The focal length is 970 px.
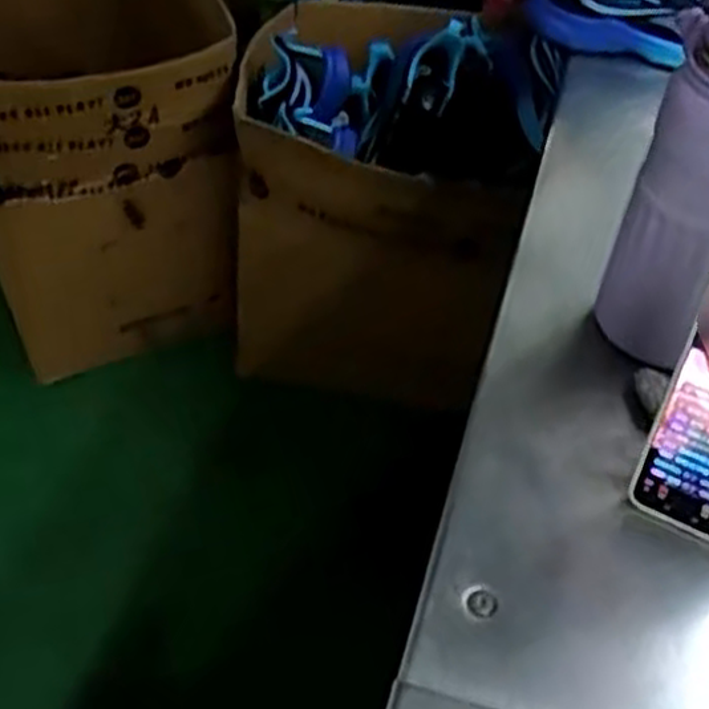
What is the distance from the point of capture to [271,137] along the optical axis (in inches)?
48.12

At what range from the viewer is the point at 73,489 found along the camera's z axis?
1501 millimetres

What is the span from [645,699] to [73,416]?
1208mm

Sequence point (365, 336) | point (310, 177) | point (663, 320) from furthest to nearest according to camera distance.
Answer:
point (365, 336)
point (310, 177)
point (663, 320)

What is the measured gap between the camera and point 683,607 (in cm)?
52.1

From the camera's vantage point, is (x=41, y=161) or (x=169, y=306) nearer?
(x=41, y=161)

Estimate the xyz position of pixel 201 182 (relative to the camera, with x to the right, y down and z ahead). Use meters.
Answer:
(-0.224, -0.252, 1.393)

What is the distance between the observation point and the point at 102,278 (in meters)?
1.476

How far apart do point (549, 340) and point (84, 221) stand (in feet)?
2.956

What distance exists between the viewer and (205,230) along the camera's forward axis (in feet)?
4.798

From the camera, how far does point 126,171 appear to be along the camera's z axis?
4.352 ft

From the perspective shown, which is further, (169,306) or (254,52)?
(169,306)

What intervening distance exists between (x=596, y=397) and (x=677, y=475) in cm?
10.0

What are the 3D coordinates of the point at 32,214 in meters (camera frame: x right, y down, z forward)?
(-0.444, -0.195, 1.325)

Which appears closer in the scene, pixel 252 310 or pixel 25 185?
pixel 25 185

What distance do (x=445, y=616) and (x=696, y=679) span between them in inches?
4.95

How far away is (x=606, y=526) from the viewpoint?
55.2 centimetres

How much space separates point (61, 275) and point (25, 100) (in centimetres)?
35.0

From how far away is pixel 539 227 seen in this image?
29.52 inches

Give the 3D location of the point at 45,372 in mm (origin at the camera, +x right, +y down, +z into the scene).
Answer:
(-487, 25, 1542)

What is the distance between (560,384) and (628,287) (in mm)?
77

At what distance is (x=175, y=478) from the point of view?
1.525 metres

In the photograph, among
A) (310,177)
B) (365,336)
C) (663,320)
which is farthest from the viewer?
(365,336)
